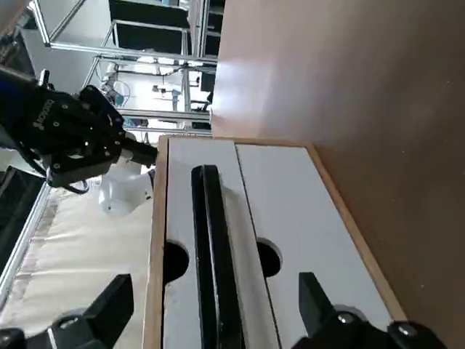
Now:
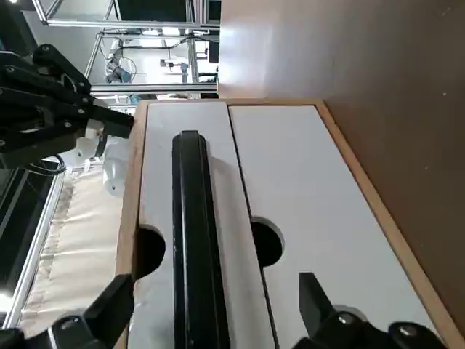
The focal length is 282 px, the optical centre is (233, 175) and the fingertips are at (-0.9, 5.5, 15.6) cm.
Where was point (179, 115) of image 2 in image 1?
[195, 150]
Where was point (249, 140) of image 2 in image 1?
[253, 174]
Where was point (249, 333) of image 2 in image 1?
[257, 329]
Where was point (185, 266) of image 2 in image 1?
[213, 272]
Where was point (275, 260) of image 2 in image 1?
[275, 273]
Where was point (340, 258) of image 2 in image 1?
[326, 273]
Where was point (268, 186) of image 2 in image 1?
[269, 213]
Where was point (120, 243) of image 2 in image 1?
[153, 253]
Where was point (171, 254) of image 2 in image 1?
[194, 264]
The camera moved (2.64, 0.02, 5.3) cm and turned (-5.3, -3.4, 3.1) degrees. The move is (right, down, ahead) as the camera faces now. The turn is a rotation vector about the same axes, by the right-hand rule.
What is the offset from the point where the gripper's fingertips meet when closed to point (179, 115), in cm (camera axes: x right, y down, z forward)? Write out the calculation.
Match in image 1: (195, 150)
Lens distortion: small
With the camera's turn undone = (195, 150) rotated by (5.3, 3.4, -3.1) degrees = (210, 125)
Disparity in x = 210 − 179 = 31 px
Pixels from centre = 210 − 233 = -23 px
Depth = (focal length × move right − pixels from centre × move ahead) / disparity = (282 × 2.64 − (-23) × 5.3) / 31 = (744.48 − (-121.9)) / 31 = 866.38 / 31 = 27.9 cm
Right of the camera = (x − centre x) × depth / focal length = (179 − 233) × 27.9 / 282 = -5.3 cm
Down from the camera = (y − centre y) × depth / focal length = (115 − 175) × 27.9 / 282 = -5.9 cm
From the fingertips = (right, down, depth) − fingertips = (-5.3, -5.9, 27.9) − (-0.9, 5.5, 15.6) = (-4.4, -11.4, 12.3) cm
Between the fingers? no
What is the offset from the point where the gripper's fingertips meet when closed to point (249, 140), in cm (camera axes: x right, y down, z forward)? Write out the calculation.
Match in image 1: (253, 174)
Lens distortion: small
With the camera's turn undone = (253, 174) rotated by (5.3, 3.4, -3.1) degrees = (269, 146)
Disparity in x = 269 − 249 = 20 px
Pixels from centre = 269 − 233 = 36 px
Depth = (focal length × move right − pixels from centre × move ahead) / disparity = (282 × 2.64 − 36 × 5.3) / 20 = (744.48 − 190.8) / 20 = 553.68 / 20 = 27.7 cm
Right of the camera = (x − centre x) × depth / focal length = (249 − 233) × 27.7 / 282 = 1.6 cm
Down from the camera = (y − centre y) × depth / focal length = (140 − 175) × 27.7 / 282 = -3.4 cm
From the fingertips = (right, down, depth) − fingertips = (1.6, -3.4, 27.7) − (-0.9, 5.5, 15.6) = (2.5, -8.9, 12.1) cm
Between the fingers? no
